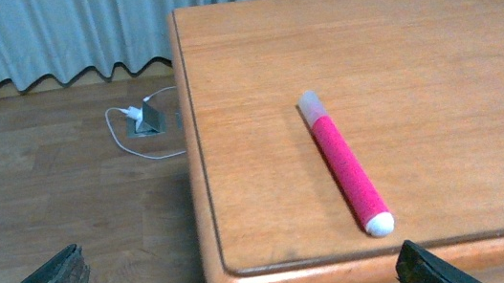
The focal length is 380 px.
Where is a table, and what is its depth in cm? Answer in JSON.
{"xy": [276, 35], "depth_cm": 43.7}
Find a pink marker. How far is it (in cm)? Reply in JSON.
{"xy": [345, 164], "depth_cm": 23.9}
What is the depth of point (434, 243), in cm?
20.9
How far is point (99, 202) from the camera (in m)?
1.009
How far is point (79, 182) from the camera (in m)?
1.077
